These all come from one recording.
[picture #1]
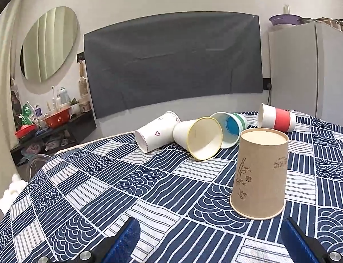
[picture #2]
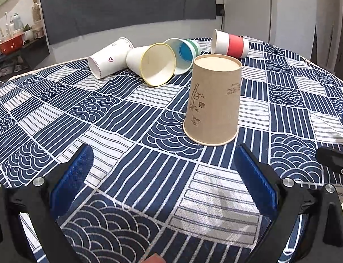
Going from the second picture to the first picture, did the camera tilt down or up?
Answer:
up
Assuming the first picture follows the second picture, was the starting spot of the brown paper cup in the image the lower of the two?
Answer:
no
